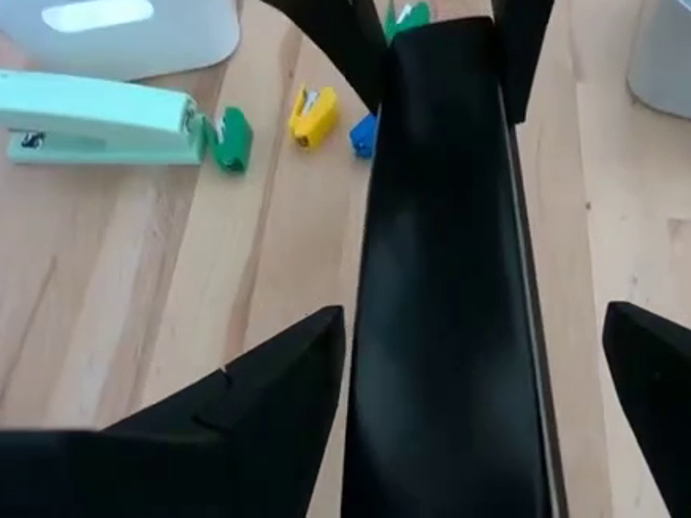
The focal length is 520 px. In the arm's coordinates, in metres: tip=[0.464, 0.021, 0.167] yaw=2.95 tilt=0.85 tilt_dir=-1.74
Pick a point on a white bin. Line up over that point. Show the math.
White bin: at (102, 11)
Going straight down, the gripper lands at: (473, 323)
Error right in the picture ≈ -0.197 m
Error up in the picture ≈ 0.214 m
Picture right, in the arm's axes = (cos(yaw), sin(yaw)) = (cos(2.95), sin(2.95)) = (-0.982, 0.190)
Picture up, in the arm's axes = (-sin(yaw), cos(yaw)) = (-0.190, -0.982)
Move = error right × picture right + error up × picture up = -0.197 × (-0.982, 0.190) + 0.214 × (-0.190, -0.982) = (0.153, -0.248) m
Target = tip + move = (0.464, 0.021) + (0.153, -0.248) = (0.617, -0.227) m
Length of the move = √(0.153² + (-0.248)²) = 0.291 m
Lined up before moving (within 0.02 m)? 0.291 ≥ 0.02, so no
